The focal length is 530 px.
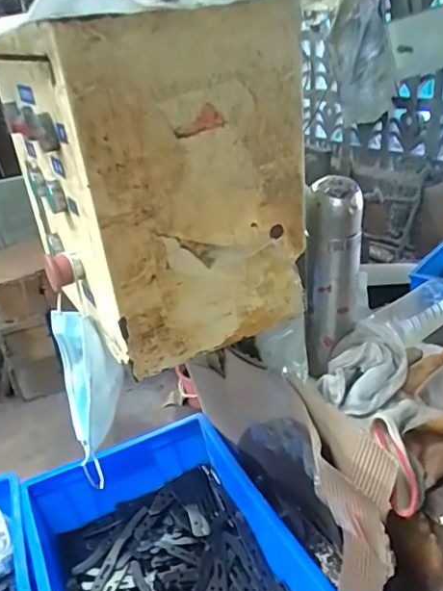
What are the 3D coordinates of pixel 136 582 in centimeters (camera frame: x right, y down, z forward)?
(-11.3, 38.2, 67.9)

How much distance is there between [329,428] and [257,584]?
277mm

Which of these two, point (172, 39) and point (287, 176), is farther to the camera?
point (287, 176)

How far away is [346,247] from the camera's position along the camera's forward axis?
0.611 metres

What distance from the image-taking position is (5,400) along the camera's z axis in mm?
2157

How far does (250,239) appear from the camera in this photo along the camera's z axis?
0.492 metres

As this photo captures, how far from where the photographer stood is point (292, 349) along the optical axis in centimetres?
58.1

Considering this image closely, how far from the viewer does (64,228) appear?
2.073ft

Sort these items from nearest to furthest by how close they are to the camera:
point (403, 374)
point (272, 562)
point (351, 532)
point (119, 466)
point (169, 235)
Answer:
point (169, 235) → point (351, 532) → point (403, 374) → point (272, 562) → point (119, 466)

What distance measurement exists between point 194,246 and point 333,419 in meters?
0.221

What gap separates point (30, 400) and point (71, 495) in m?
1.514

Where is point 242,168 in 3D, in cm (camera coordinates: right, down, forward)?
(1.8, -10.8, 46.8)

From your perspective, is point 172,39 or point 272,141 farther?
point 272,141

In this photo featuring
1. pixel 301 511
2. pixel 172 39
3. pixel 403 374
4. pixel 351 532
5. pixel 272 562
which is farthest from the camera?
pixel 301 511

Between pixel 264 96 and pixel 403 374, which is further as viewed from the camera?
pixel 403 374

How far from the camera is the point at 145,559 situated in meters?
0.707

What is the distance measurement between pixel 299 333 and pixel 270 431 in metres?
0.168

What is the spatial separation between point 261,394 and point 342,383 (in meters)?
0.183

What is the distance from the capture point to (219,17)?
41.5cm

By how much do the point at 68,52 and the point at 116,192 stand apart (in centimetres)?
10.0

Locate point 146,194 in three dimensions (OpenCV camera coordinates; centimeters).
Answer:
(-6.0, -8.0, 43.1)

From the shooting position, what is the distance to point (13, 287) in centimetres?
195.6

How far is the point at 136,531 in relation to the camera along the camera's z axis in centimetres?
75.6
